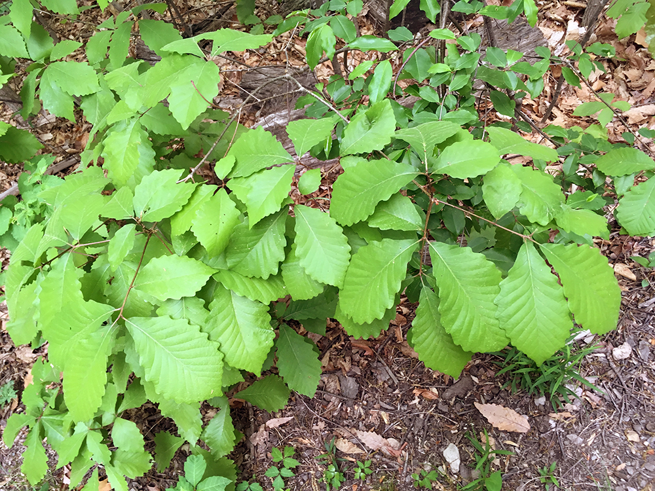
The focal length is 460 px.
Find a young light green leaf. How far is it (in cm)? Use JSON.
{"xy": [533, 306], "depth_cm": 50.4}
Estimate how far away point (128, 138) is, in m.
0.678
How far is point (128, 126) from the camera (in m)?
0.690
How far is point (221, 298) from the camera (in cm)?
60.2
